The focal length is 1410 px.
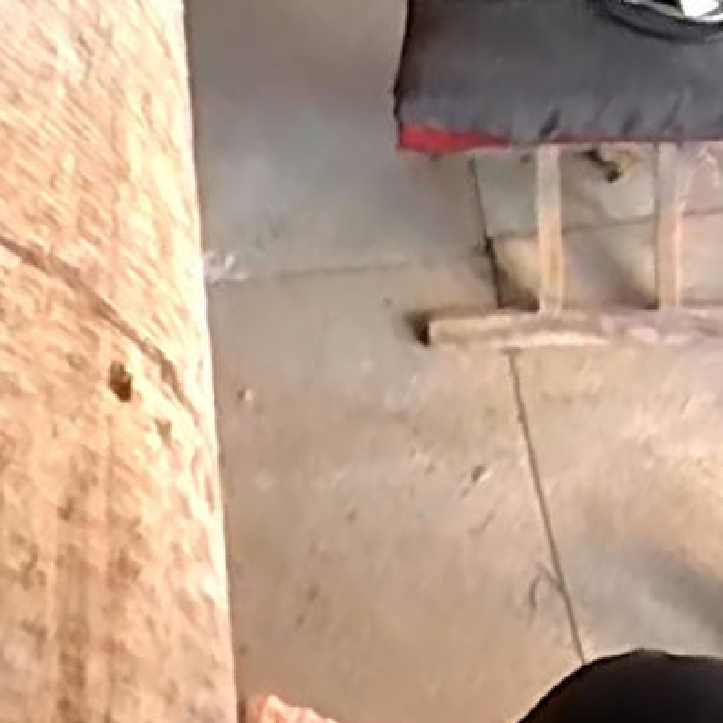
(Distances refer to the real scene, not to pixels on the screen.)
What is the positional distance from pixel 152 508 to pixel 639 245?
29.08 inches

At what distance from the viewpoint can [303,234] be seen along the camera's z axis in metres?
1.222

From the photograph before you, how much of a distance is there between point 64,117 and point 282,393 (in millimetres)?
553

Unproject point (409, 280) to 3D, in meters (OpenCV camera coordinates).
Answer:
(0.043, -0.070, 1.223)

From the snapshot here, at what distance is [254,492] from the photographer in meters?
1.066

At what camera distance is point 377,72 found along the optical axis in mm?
1329

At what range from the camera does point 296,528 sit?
1.066 m

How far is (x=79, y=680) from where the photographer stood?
17.86 inches

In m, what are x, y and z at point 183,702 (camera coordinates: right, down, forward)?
(-0.064, 0.123, 0.515)

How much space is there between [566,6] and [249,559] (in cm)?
46.2

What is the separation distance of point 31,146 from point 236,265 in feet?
2.166

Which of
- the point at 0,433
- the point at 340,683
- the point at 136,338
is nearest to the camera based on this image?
the point at 0,433

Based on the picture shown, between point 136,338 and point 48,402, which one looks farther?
point 136,338

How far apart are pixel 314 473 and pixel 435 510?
0.096 m

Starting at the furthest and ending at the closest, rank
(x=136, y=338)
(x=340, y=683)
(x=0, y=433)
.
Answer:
(x=340, y=683), (x=136, y=338), (x=0, y=433)

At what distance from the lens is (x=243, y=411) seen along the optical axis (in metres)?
1.117

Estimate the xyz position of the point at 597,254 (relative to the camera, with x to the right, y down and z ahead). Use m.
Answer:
(0.201, -0.091, 1.188)

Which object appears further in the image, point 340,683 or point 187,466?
point 340,683

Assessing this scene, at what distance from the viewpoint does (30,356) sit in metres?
0.503

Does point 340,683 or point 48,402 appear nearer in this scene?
point 48,402

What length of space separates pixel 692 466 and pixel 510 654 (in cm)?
21.1

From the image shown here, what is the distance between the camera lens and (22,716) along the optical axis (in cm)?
42.4

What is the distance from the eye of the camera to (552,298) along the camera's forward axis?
1.142m
